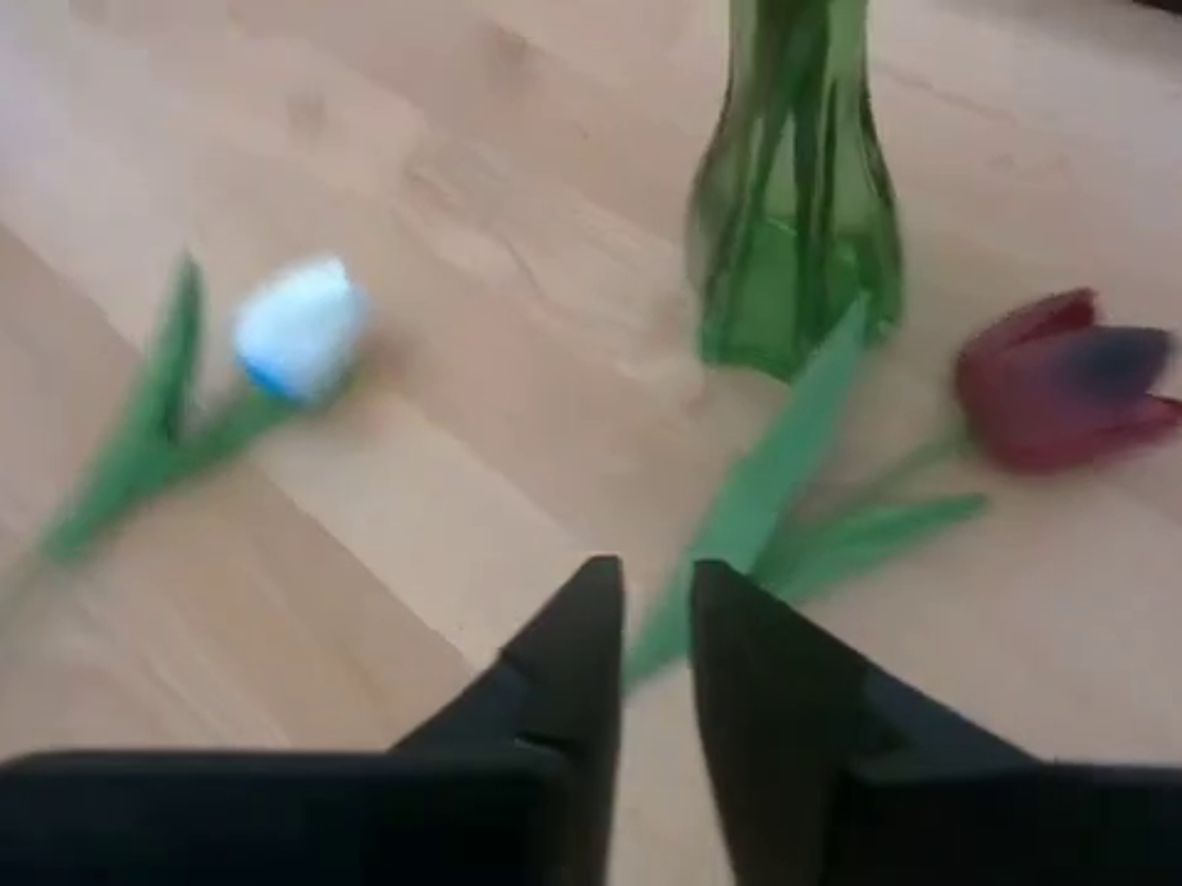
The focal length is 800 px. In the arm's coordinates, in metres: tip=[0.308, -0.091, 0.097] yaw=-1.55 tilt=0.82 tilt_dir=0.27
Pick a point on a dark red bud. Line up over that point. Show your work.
Dark red bud: at (1069, 382)
Spot straight below the gripper: (730, 684)
Offset right in the picture ≈ 0.086 m
Offset up in the picture ≈ 0.063 m
Picture right, in the arm's axes = (cos(yaw), sin(yaw)) = (cos(-1.55), sin(-1.55)) = (0.021, -1.000)
Picture up, in the arm's axes = (-sin(yaw), cos(yaw)) = (1.000, 0.021)
Move = offset right * picture right + offset up * picture up = 0.086 * (0.021, -1.000) + 0.063 * (1.000, 0.021) = (0.065, -0.085) m
New position = tip + move = (0.308, -0.091) + (0.065, -0.085) = (0.373, -0.176) m
Distance to move = sqrt(0.065^2 + (-0.085)^2) = 0.107 m
Lined up before the move (within 0.02 m)? 0.107 >= 0.02, so no
